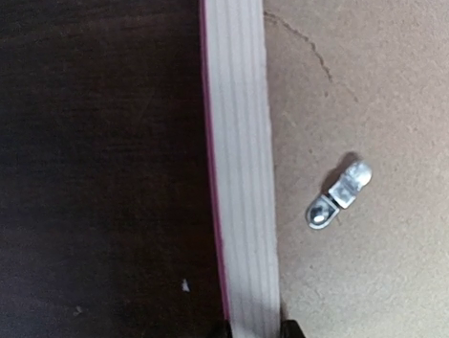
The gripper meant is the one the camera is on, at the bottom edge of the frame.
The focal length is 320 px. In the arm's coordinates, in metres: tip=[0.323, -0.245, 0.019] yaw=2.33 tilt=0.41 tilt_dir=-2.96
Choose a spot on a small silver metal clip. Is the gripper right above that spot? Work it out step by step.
Small silver metal clip: pixel (341, 195)
Going straight down, the gripper lands at: (255, 334)
Gap right in the picture ≈ 0.030 m
Gap up in the picture ≈ 0.043 m
Picture right, in the arm's axes = (cos(yaw), sin(yaw)) = (cos(2.33), sin(2.33)) = (-0.688, 0.725)
Picture up, in the arm's axes = (-sin(yaw), cos(yaw)) = (-0.725, -0.688)
Move = gap right × picture right + gap up × picture up = 0.030 × (-0.688, 0.725) + 0.043 × (-0.725, -0.688) = (-0.052, -0.008) m
Goal = tip + move = (0.323, -0.245) + (-0.052, -0.008) = (0.271, -0.253) m
Distance to move = √((-0.052)² + (-0.008)²) = 0.053 m
Lined up (within 0.02 m)? 0.053 ≥ 0.02, so no
